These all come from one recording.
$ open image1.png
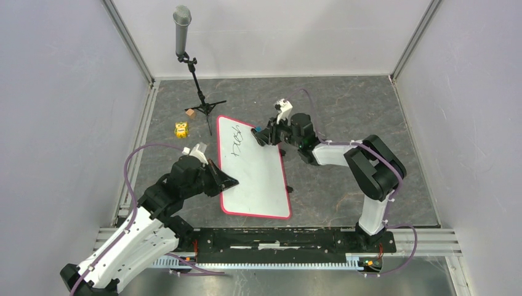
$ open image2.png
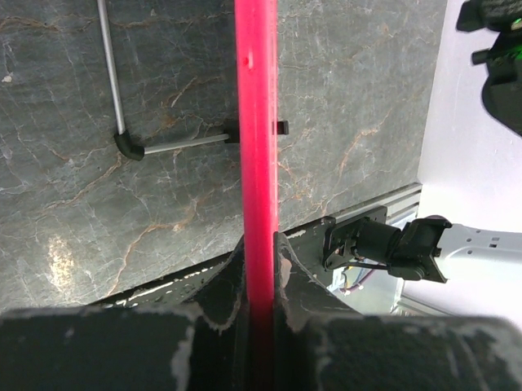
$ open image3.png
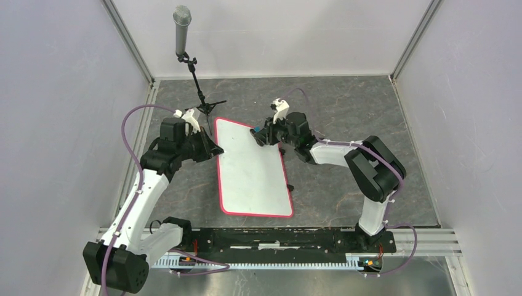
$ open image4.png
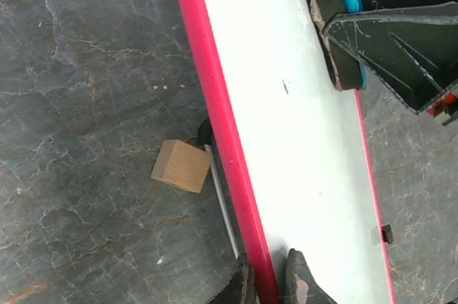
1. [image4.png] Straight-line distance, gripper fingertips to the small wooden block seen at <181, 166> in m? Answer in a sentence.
From the fingertips, the distance to the small wooden block seen at <181, 166> comes to 0.160 m.
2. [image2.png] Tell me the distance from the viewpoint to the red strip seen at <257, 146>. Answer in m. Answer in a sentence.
In camera coordinates, the red strip seen at <257, 146> has a depth of 0.068 m.
